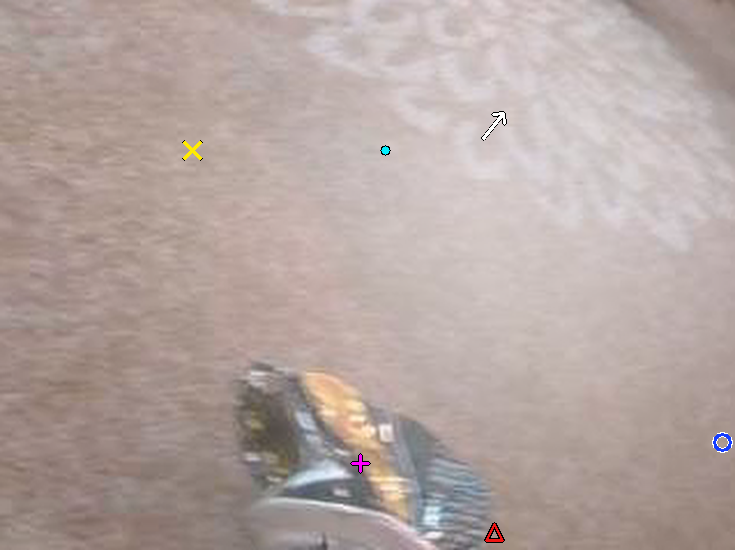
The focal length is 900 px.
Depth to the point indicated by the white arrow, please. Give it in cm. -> 54.3 centimeters
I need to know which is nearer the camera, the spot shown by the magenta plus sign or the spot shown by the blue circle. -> the spot shown by the magenta plus sign
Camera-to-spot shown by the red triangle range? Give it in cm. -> 31.9 centimeters
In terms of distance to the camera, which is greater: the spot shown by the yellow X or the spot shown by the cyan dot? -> the spot shown by the cyan dot
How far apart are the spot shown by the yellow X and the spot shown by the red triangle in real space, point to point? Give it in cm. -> 19.4 centimeters
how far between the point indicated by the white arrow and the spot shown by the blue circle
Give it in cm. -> 23.4 centimeters
